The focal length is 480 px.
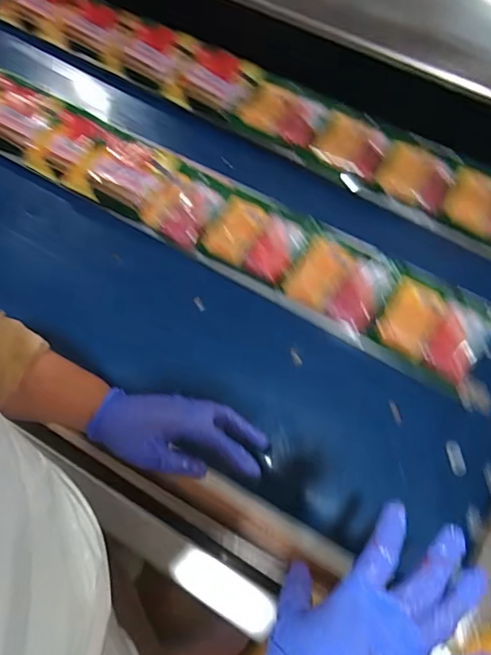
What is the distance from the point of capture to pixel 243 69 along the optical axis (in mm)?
843

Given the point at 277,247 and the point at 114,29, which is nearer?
the point at 277,247

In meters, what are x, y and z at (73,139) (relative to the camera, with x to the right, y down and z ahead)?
(-0.283, -0.307, 0.799)

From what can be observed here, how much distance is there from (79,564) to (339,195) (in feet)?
2.09

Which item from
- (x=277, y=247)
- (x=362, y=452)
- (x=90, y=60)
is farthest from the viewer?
(x=90, y=60)

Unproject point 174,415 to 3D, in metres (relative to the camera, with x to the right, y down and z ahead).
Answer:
(-0.073, 0.090, 0.486)

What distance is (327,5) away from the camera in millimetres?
704

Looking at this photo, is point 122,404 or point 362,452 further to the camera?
point 362,452

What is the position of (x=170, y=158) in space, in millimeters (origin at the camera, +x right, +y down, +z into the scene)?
(-122, -270, 782)

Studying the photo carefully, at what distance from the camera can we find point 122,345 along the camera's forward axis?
73.0cm

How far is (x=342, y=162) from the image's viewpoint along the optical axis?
769mm

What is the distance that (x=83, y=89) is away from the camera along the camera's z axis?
876 millimetres

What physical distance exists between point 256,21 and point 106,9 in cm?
30.6

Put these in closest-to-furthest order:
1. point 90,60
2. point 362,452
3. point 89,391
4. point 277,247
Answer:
point 89,391 → point 362,452 → point 277,247 → point 90,60

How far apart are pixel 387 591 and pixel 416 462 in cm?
36.5

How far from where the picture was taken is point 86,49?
880 millimetres

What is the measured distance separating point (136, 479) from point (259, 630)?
23.3cm

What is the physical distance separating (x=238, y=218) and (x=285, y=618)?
1.839 ft

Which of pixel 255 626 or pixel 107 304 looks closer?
pixel 255 626

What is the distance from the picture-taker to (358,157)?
2.631ft

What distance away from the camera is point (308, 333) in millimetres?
700

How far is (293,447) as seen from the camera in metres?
0.68

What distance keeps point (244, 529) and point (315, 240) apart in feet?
1.37
